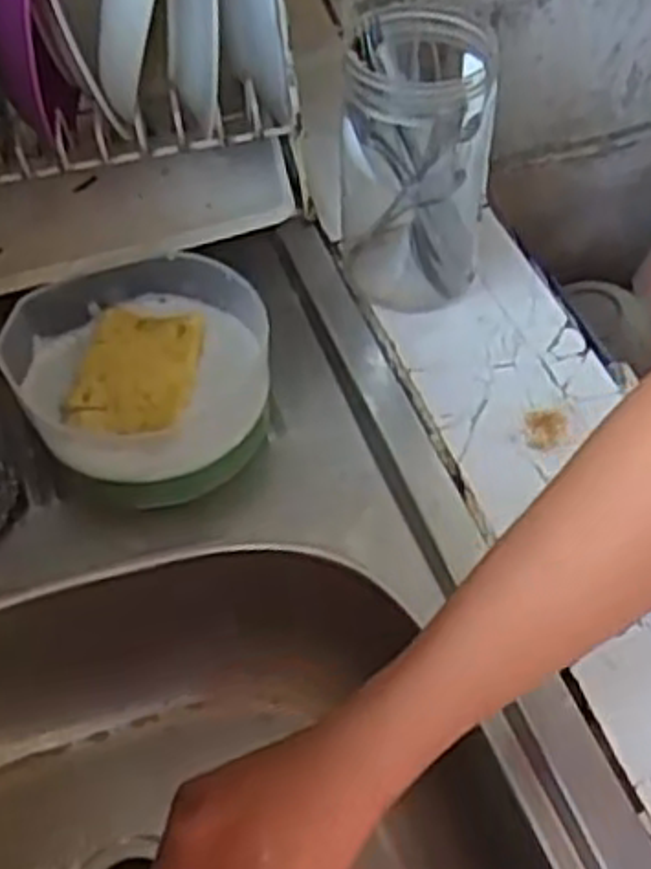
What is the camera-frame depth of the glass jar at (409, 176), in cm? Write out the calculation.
Edges: (423, 6), (403, 312)
Actual size across the line of sight ≈ 18.9 cm
Apparent size = sqrt((423 - 403)^2 + (312 - 6)^2) = 307 px
Focal length ≈ 1080 px
Depth = focal length * actual size / apparent size = 1080 * 18.9 / 307 = 66.5 cm
